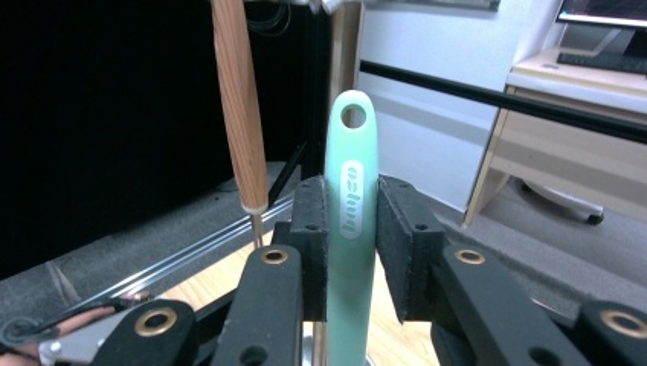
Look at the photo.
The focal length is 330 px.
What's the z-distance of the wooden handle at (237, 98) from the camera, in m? Roughly 0.156 m
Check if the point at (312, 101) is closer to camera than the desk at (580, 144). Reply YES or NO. NO
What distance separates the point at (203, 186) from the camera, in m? Roughly 1.587 m
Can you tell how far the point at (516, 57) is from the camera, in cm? Roughly 119.5 cm
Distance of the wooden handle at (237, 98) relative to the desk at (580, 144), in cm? Roughly 138.8 cm
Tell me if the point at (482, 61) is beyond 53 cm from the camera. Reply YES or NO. YES
